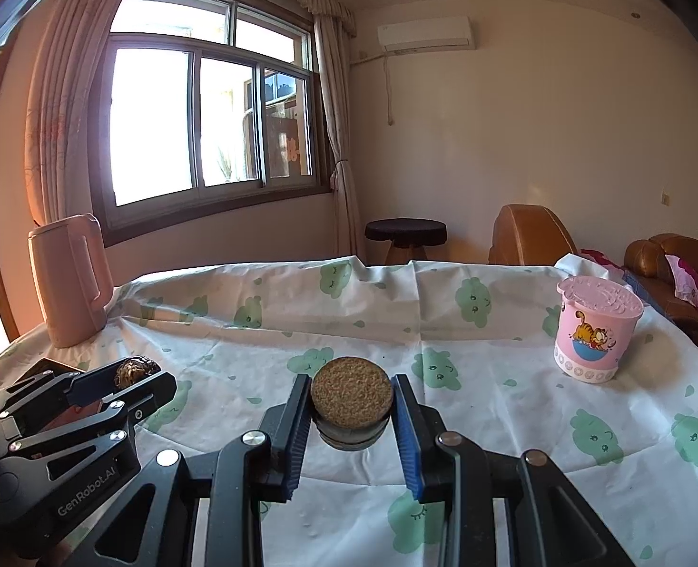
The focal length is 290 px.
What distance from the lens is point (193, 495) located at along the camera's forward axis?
5.7cm

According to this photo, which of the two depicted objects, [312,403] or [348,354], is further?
[348,354]

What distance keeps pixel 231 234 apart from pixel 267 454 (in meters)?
1.62

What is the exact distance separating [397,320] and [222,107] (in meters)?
1.76

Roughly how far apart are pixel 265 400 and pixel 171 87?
167.1cm

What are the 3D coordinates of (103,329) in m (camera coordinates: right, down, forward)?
(-0.433, 0.070, 0.376)

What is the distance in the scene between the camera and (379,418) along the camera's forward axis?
95 mm

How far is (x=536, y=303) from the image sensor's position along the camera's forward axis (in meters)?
0.31

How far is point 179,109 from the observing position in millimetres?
1161

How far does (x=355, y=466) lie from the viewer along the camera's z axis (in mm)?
168

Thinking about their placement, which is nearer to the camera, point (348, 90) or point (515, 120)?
point (515, 120)

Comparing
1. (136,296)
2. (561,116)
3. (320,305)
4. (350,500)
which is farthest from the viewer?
(561,116)

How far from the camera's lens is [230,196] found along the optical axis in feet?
5.03

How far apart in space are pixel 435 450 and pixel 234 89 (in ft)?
6.68

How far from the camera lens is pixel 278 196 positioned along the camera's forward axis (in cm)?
182.2

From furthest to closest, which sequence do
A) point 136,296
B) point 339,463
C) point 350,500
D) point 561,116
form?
1. point 561,116
2. point 136,296
3. point 339,463
4. point 350,500

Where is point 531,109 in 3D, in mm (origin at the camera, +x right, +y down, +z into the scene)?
(1402, -1395, 1644)

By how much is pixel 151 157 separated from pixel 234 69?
844 mm

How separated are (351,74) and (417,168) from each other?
1.10 meters

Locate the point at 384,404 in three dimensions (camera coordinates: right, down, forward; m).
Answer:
(0.013, 0.043, 0.099)

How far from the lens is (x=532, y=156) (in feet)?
5.85

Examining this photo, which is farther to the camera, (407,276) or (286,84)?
(286,84)

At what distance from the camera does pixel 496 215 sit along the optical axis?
6.818ft
